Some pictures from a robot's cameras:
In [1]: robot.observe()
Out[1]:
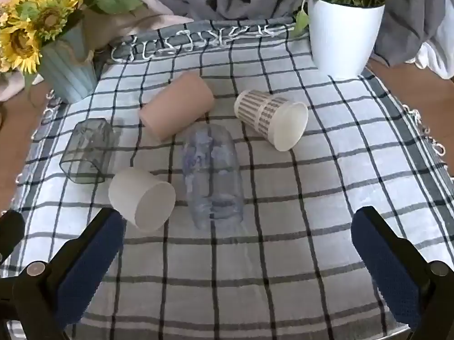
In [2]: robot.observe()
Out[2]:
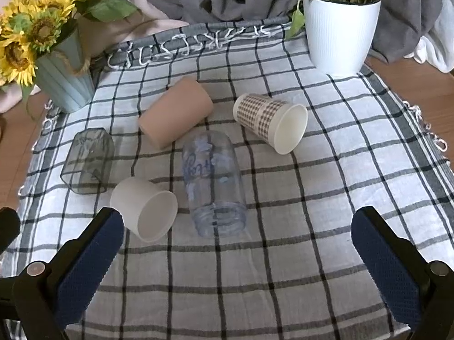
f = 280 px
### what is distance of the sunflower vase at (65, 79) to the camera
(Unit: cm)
~47.2 cm

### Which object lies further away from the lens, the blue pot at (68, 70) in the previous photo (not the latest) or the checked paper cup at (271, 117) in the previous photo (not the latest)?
The blue pot

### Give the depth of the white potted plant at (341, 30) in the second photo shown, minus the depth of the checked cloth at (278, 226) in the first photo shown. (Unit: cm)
9.7 cm

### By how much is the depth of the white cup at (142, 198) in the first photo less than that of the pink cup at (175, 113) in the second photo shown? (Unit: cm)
11.5 cm

